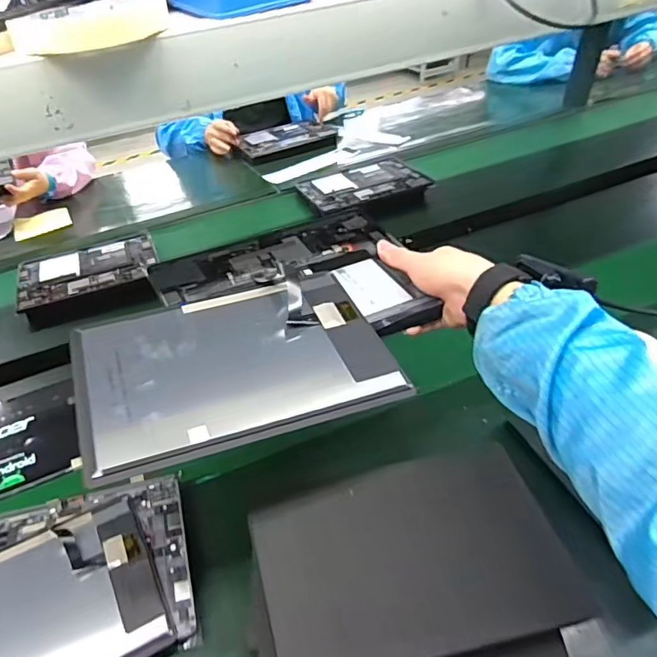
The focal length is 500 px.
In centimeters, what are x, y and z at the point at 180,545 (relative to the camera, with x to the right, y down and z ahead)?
(-15.6, 22.4, 49.2)

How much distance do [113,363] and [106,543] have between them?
8.73 inches

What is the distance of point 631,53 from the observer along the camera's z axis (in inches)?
67.34

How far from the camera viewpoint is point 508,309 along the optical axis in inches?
15.85

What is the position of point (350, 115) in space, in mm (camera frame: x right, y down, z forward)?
(48, -655, 1600)

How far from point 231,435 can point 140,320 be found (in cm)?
14.7

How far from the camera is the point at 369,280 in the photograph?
0.51 meters

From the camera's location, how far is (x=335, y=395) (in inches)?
15.46

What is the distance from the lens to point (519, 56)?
1.68 m

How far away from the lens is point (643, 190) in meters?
1.29

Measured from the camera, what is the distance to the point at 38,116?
28.2cm

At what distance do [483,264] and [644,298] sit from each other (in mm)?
1151

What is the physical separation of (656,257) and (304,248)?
113.0 centimetres

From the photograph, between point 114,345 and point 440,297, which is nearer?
point 114,345

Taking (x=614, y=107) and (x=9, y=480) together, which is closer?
(x=9, y=480)

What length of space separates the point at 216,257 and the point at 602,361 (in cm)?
34.4

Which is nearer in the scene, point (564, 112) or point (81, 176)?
point (81, 176)

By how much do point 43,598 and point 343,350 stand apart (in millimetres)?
375

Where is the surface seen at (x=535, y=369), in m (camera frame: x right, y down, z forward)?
(0.141, 0.030, 0.383)

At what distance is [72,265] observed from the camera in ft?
2.94

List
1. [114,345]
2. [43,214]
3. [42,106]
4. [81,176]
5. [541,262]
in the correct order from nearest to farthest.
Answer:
[42,106], [114,345], [541,262], [43,214], [81,176]

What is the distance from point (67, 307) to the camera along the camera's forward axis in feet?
2.66

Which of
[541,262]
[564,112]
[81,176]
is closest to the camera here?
[541,262]
